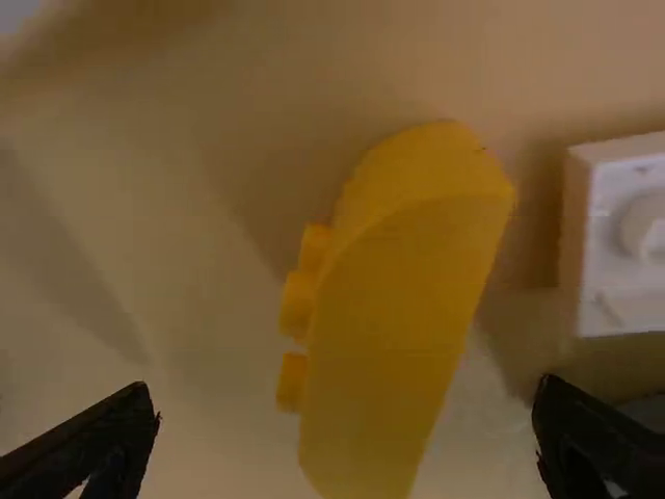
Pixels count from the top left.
> Suppose the frame were flipped horizontally; would the curved yellow block at pixel (400, 321) then be rightward of the adjacent white block at pixel (623, 243)?
Yes.
> To guard the curved yellow block at pixel (400, 321) against a sideways collision with the adjacent white block at pixel (623, 243), on which side of the curved yellow block at pixel (400, 321) should a bumper go, left or right?
Right.
